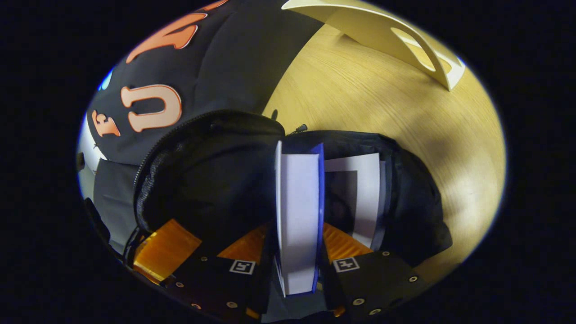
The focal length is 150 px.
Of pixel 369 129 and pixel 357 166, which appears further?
pixel 369 129

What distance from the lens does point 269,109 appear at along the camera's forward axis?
56.8cm

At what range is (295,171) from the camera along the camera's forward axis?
0.342ft

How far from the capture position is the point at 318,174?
10.6 centimetres

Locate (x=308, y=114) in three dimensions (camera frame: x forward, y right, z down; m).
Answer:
(0.326, 0.046, -0.139)

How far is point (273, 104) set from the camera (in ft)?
1.715

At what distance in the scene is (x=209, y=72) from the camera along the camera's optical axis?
0.340 meters

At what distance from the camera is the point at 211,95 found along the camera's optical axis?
443mm

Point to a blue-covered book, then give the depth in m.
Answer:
[299, 212], 0.101 m

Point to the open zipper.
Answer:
(138, 173)

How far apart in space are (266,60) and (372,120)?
0.439m

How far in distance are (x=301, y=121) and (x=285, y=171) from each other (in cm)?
28.1

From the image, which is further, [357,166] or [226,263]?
[357,166]

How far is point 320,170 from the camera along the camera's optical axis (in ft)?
0.341

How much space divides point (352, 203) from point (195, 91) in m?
0.608

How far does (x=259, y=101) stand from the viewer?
572mm

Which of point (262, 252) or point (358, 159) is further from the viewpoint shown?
point (358, 159)

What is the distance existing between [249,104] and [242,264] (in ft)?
2.108

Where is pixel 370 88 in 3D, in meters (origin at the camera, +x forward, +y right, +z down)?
(0.173, 0.130, -0.140)
